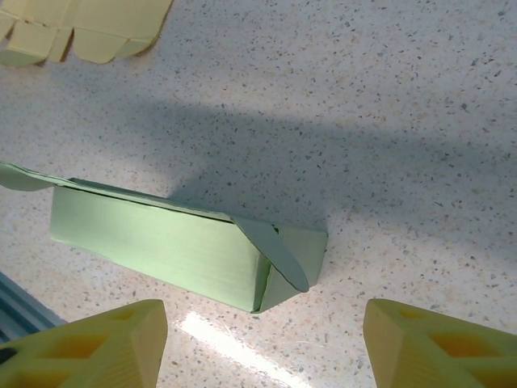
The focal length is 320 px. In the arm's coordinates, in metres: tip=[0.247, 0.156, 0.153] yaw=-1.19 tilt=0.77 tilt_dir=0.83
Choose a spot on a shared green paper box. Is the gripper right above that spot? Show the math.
Shared green paper box: pixel (246, 263)
Going straight down, the gripper lands at: (343, 286)
Error right in the picture ≈ -0.024 m
Error up in the picture ≈ 0.016 m
Picture right, in the arm's axes = (cos(yaw), sin(yaw)) = (cos(-1.19), sin(-1.19)) = (0.372, -0.928)
Picture up, in the arm's axes = (-sin(yaw), cos(yaw)) = (0.928, 0.372)
Move = error right × picture right + error up × picture up = -0.024 × (0.372, -0.928) + 0.016 × (0.928, 0.372) = (0.006, 0.028) m
New position = tip + move = (0.247, 0.156) + (0.006, 0.028) = (0.253, 0.184) m
Distance to move = √(0.006² + 0.028²) = 0.029 m
Lined up (within 0.02 m)? 0.029 ≥ 0.02, so no
